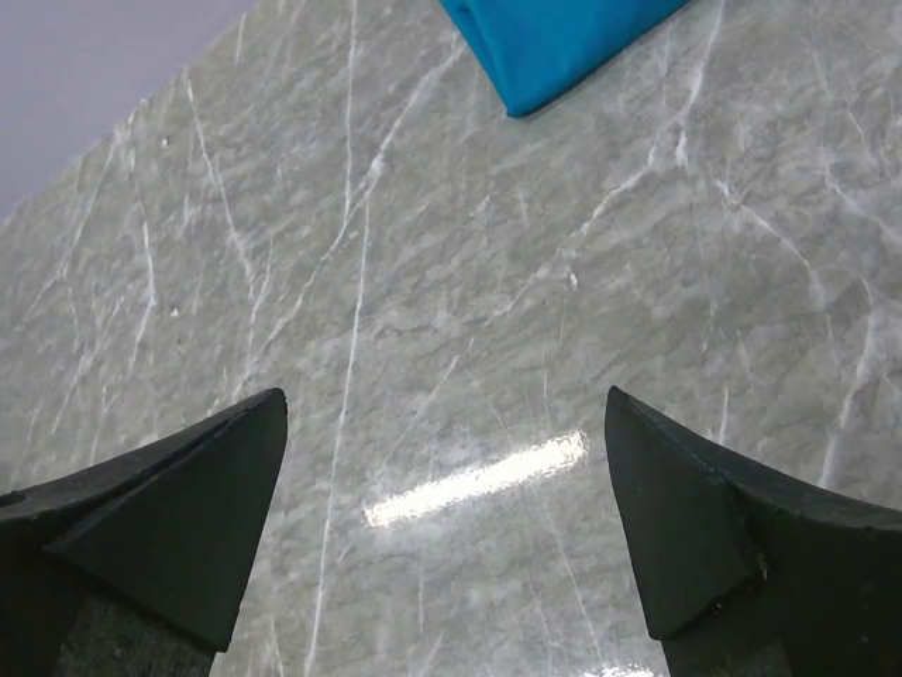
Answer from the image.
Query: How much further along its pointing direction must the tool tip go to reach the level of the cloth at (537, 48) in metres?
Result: Roughly 0.278 m.
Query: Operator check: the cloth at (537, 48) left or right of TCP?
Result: Hmm, right.
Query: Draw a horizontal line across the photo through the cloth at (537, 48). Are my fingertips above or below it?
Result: In the photo, the fingertips are below the cloth at (537, 48).
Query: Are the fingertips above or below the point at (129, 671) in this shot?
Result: The fingertips appear above the point at (129, 671) in the shot.
